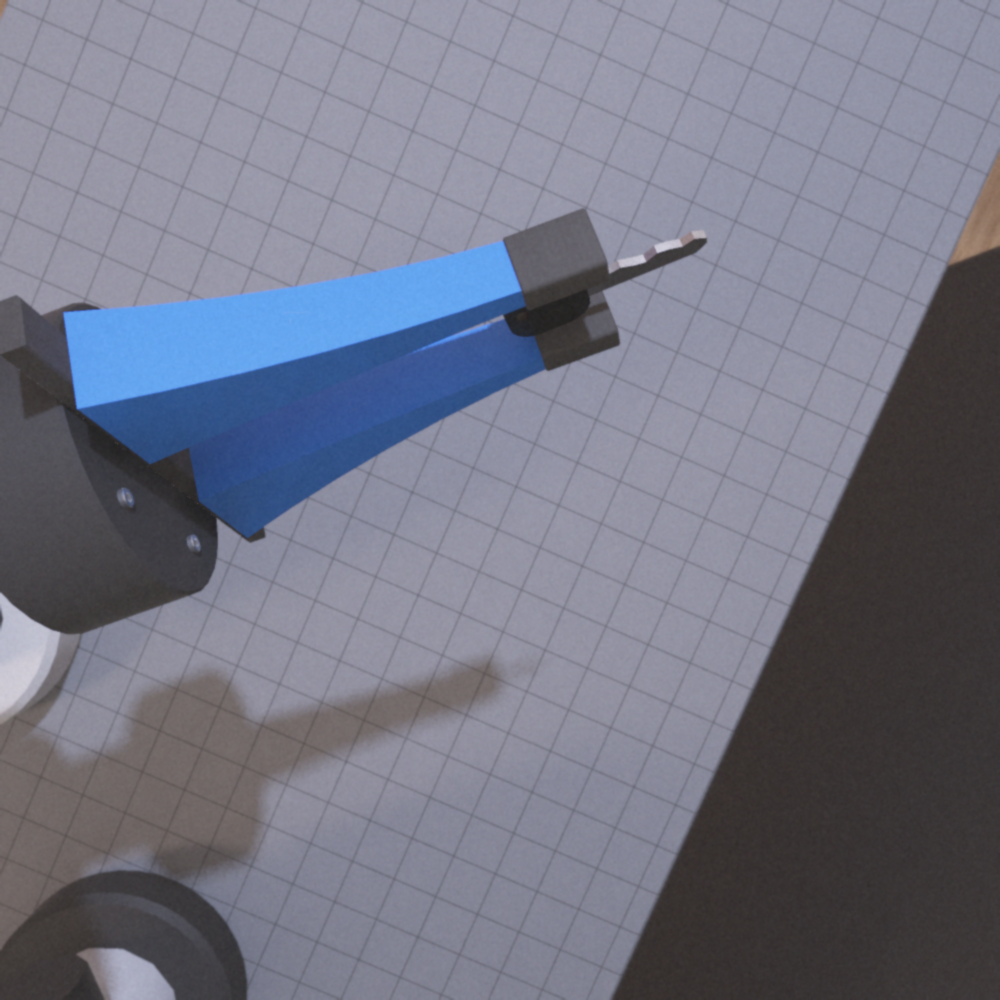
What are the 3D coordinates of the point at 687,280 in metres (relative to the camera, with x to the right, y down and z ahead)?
(0.098, -0.115, 0.528)

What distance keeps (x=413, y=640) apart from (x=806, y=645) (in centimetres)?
66.9

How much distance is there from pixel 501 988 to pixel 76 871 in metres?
0.240

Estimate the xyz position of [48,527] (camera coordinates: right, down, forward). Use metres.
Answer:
(-0.100, 0.006, 0.224)

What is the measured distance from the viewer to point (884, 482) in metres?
1.067

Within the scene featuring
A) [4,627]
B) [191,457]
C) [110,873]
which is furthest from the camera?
[110,873]

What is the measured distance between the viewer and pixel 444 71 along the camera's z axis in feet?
1.711

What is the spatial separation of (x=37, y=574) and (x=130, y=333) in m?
0.059

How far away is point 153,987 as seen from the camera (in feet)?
1.653

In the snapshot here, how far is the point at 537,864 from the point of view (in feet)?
1.795

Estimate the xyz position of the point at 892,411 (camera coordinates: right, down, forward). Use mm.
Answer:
(440, -99, 1132)

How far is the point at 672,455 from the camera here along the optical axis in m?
0.533

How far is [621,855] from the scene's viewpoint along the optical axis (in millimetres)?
547

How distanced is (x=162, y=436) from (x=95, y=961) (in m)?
0.383

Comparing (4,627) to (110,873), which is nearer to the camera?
(4,627)

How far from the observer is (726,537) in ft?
1.759

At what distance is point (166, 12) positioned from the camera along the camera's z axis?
0.520 m

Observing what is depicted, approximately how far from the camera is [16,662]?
1.659ft

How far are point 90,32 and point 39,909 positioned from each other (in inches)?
17.88

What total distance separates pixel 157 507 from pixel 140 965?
360mm

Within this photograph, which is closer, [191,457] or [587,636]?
[191,457]

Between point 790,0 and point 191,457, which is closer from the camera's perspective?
point 191,457

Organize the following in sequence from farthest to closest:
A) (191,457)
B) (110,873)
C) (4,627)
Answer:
(110,873)
(4,627)
(191,457)
